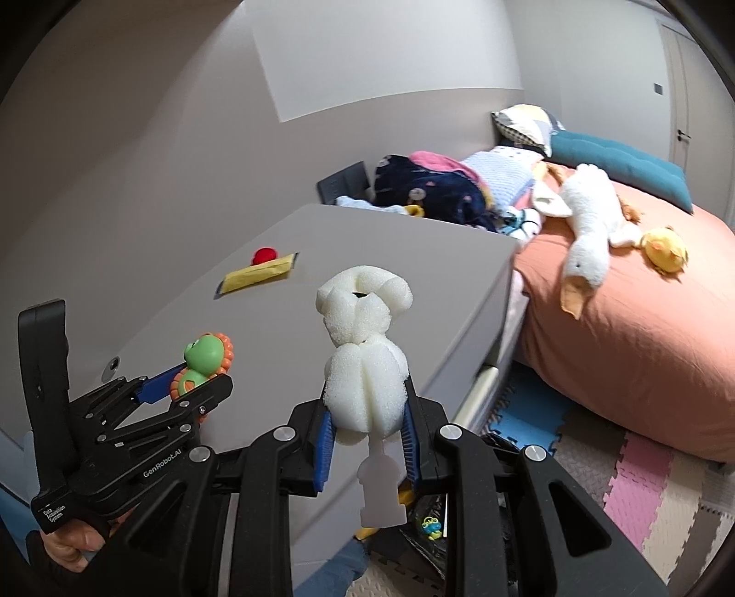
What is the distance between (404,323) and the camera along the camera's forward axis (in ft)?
0.986

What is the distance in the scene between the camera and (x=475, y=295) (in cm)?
30.6

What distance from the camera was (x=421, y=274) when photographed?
1.163 ft

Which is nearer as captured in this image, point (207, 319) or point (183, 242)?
point (207, 319)

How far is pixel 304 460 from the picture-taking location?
0.236 feet

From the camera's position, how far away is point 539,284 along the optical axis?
681 mm

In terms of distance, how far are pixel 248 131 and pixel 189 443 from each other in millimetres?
586

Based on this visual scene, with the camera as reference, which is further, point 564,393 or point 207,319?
point 564,393

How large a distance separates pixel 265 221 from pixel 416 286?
419 mm

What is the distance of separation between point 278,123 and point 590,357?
3.346ft

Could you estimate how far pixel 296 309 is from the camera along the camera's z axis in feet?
1.176

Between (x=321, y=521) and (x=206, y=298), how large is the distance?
405 millimetres

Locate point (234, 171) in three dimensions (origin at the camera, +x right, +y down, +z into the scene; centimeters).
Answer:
(-27.6, -28.5, 48.1)

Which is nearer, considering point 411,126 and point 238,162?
point 238,162

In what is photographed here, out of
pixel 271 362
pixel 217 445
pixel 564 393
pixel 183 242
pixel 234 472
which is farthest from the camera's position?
pixel 564 393

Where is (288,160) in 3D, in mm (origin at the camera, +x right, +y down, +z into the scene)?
(-183, -344, 567)

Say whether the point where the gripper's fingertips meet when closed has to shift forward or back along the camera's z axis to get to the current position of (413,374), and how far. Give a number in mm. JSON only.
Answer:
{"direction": "forward", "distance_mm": 123}

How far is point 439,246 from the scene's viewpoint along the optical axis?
1.279ft

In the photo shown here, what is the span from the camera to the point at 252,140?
1.574ft

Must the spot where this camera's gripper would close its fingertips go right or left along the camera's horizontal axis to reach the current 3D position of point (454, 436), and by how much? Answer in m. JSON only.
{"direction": "right", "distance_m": 0.024}

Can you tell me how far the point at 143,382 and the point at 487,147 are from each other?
5.855ft

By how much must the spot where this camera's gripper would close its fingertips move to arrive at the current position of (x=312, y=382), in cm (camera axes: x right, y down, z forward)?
(-5.7, 3.6, 14.1)

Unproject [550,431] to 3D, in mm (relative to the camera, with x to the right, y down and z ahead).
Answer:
(638, 427, 772)

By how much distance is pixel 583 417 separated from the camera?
75.3cm

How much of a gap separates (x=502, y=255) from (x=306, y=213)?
43.8 cm

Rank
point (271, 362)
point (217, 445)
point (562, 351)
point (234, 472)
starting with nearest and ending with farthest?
point (234, 472) < point (217, 445) < point (271, 362) < point (562, 351)

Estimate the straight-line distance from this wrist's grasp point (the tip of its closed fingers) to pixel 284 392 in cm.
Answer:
16.9
